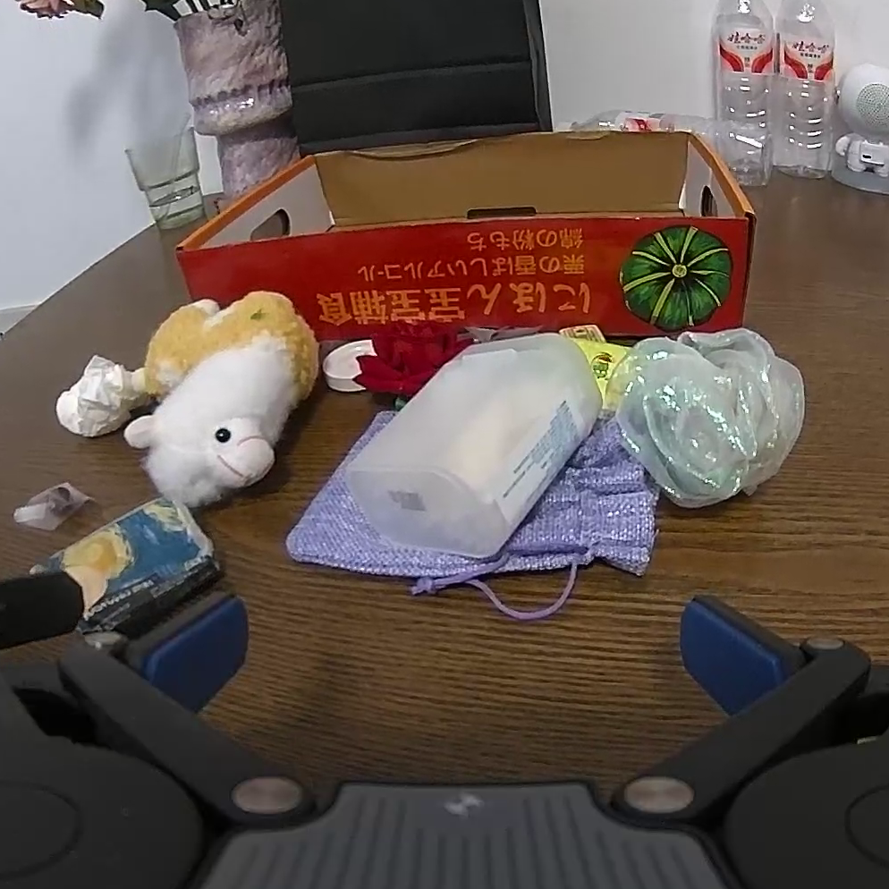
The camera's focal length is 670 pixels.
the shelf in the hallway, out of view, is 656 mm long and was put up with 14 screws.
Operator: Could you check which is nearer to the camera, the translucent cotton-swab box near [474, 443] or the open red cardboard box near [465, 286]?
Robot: translucent cotton-swab box
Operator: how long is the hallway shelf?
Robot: 656 mm
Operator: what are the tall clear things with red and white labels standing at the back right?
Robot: they're plastic bottles.
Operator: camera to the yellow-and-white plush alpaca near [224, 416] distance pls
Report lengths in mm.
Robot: 276
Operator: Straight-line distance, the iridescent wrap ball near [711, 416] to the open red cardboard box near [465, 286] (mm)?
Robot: 179
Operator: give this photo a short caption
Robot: cluttered wooden table seen past a gripper
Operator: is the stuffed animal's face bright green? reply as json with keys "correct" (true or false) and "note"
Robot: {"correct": false, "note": "the stuffed animal's face is white, not green"}
